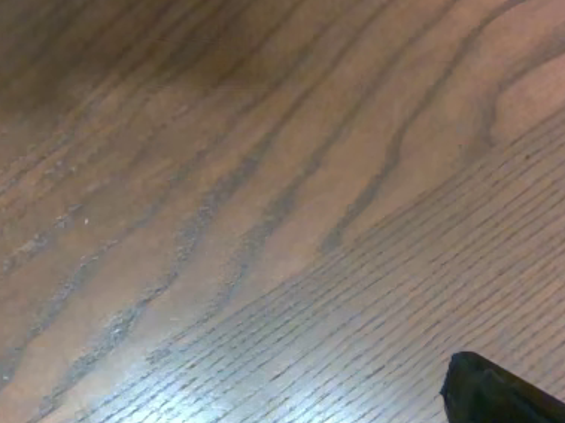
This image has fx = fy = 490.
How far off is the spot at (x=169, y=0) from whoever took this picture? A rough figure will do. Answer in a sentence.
Looking through the camera, the spot at (x=169, y=0) is about 17 centimeters away.
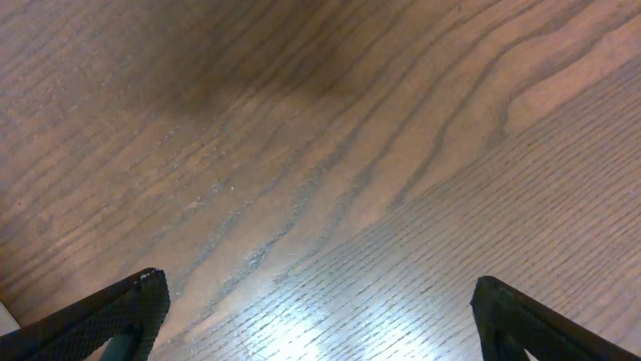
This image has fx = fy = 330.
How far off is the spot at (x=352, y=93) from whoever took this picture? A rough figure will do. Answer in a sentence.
Looking through the camera, the spot at (x=352, y=93) is about 18 centimeters away.
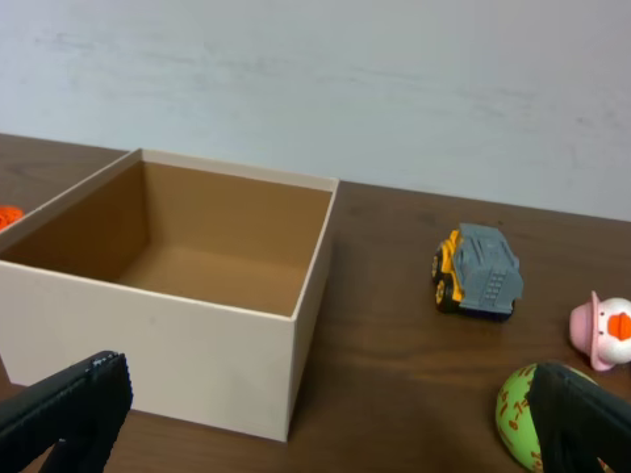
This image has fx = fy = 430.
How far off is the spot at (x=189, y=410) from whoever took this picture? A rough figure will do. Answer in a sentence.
Looking through the camera, the spot at (x=189, y=410) is about 26 centimeters away.
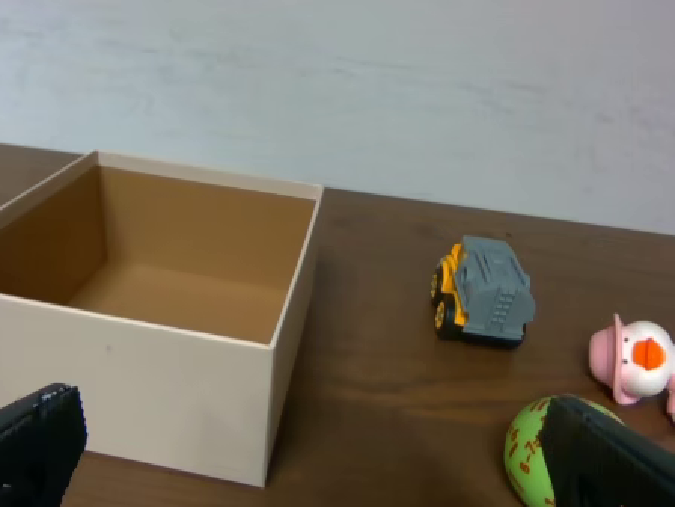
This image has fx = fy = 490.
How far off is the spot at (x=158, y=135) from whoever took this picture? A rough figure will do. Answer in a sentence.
Looking through the camera, the spot at (x=158, y=135) is about 58 centimeters away.
